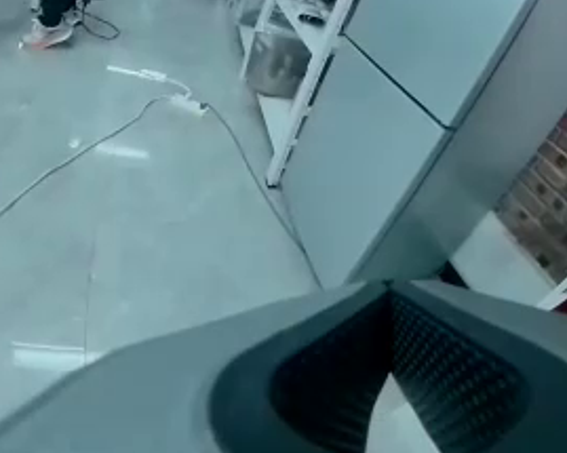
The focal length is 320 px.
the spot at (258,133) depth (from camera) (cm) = 152.9
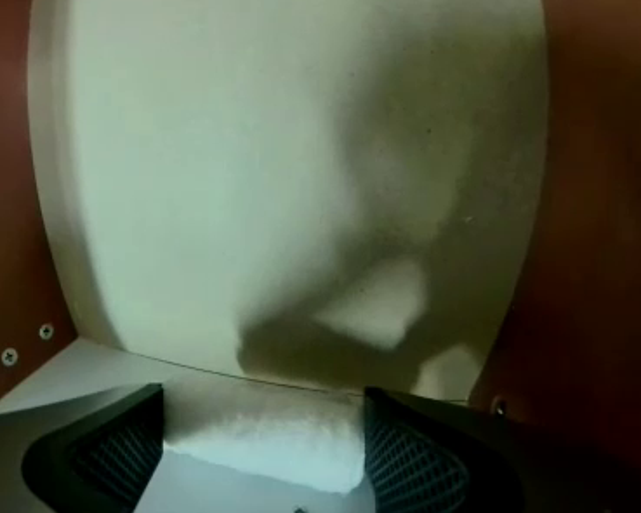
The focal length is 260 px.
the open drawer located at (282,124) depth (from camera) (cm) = 9.2
